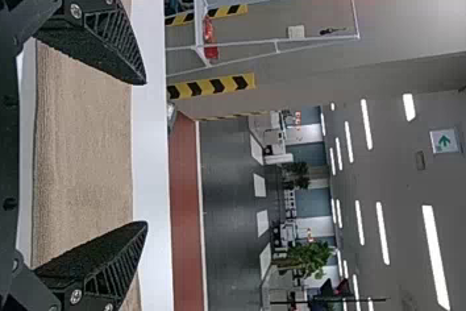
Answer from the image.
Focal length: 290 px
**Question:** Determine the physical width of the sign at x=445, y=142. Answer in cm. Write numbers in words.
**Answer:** twenty-three centimetres

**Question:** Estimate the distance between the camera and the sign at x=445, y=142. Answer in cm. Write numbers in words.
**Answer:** two hundred eighty centimetres

